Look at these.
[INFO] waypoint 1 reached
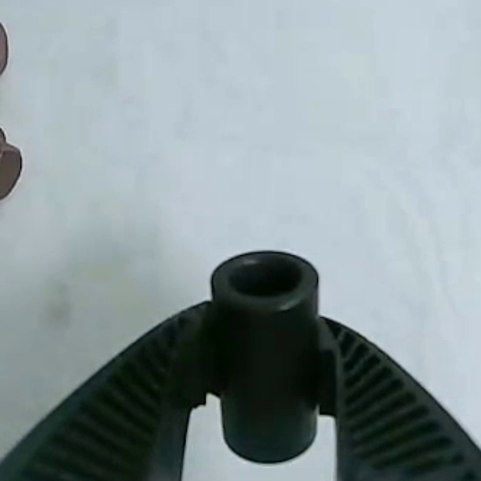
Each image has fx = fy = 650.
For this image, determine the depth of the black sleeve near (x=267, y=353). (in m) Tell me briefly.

I'd say 0.118 meters.

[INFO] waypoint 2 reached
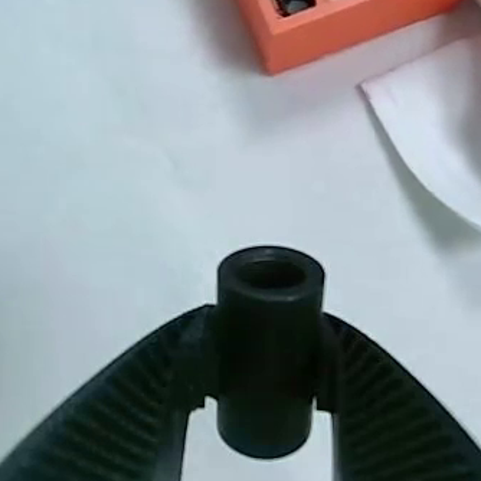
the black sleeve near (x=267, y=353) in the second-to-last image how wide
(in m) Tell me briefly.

About 0.021 meters across.

